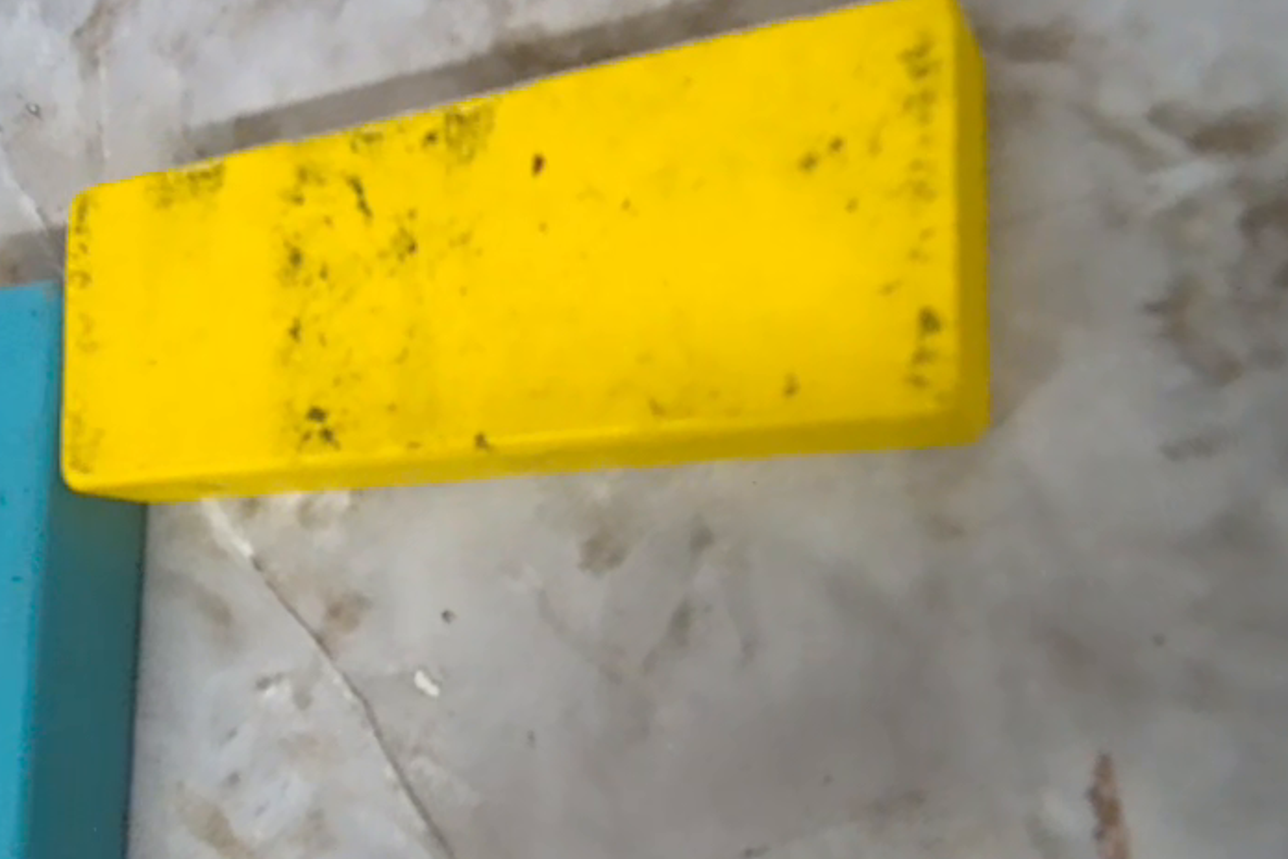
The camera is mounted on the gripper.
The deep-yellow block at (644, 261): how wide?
3.0 centimeters
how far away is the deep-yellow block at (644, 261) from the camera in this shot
9.9 centimeters
